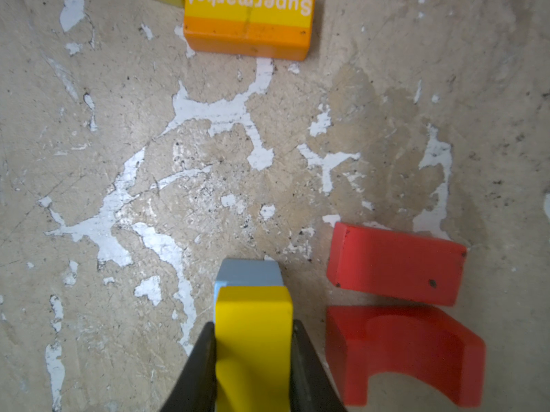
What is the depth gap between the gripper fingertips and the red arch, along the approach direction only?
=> 0.5 inches
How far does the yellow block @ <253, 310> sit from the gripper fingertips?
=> 0.8 inches
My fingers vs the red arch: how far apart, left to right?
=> right by 3.1 inches
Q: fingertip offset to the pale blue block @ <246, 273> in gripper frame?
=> right by 0.0 inches, then up by 0.5 inches, then forward by 0.8 inches
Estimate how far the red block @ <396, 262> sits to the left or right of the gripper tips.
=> right by 2.9 inches
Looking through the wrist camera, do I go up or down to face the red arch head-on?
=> down
